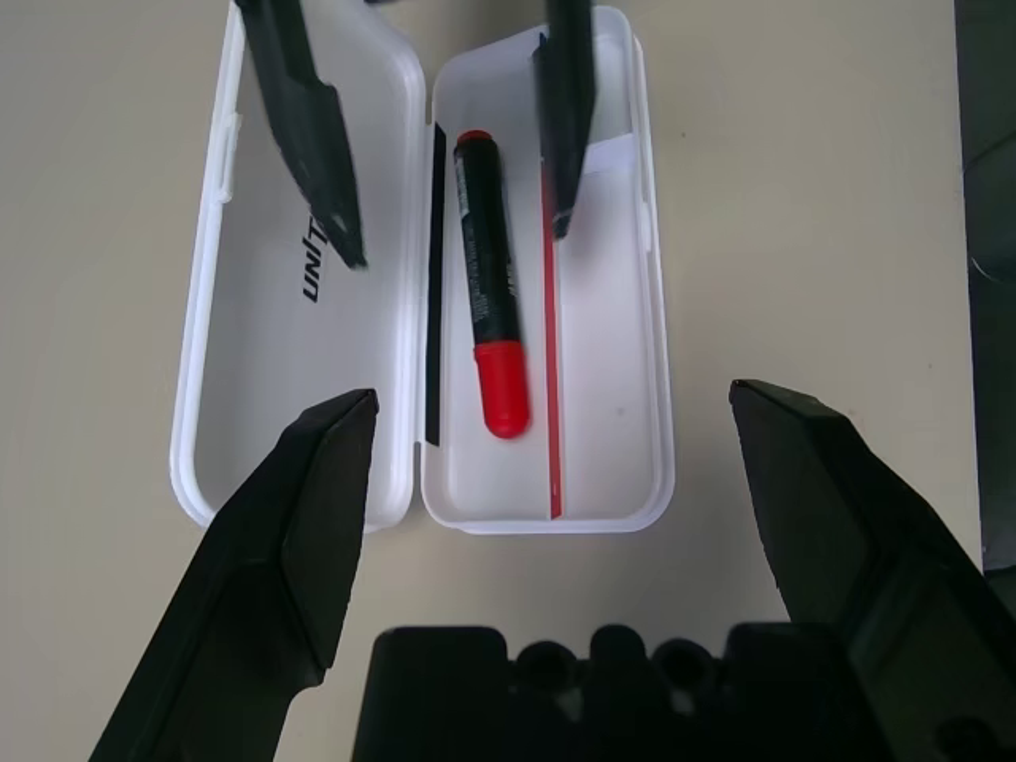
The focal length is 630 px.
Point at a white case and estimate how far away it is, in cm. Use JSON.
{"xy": [270, 350], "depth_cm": 18.4}
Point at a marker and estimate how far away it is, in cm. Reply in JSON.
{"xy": [499, 353], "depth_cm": 21.9}
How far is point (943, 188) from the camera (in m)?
0.191
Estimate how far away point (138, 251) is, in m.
0.333
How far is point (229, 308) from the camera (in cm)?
17.0
